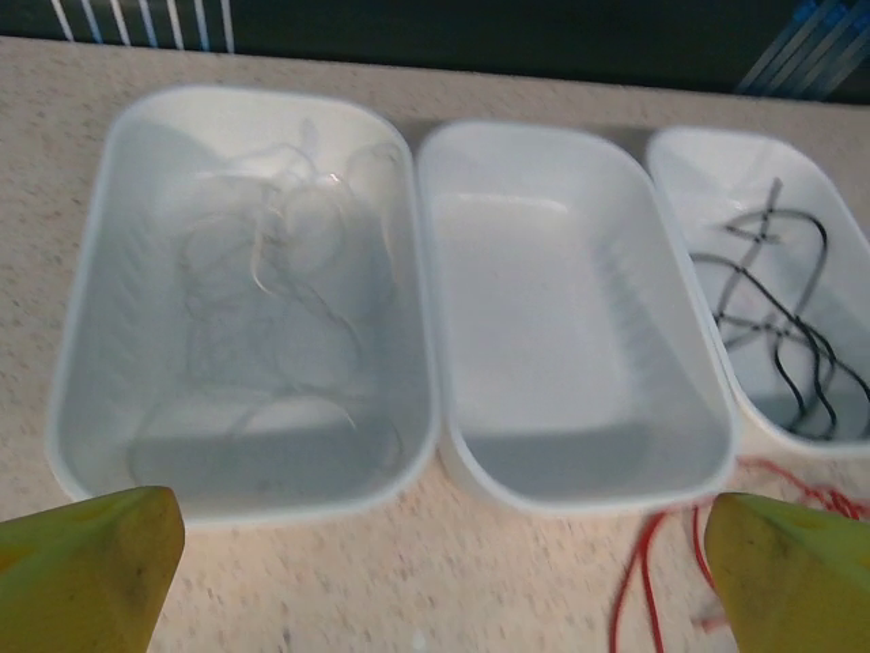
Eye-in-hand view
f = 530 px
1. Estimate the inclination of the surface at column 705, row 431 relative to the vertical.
around 14 deg
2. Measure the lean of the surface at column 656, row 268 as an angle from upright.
around 3 deg
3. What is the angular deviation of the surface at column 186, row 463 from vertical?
around 89 deg
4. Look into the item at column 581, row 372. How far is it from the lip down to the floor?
around 0.063 m
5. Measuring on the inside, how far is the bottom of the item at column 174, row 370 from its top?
around 0.063 m
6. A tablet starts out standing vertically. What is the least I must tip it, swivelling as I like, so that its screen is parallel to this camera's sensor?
around 60 deg
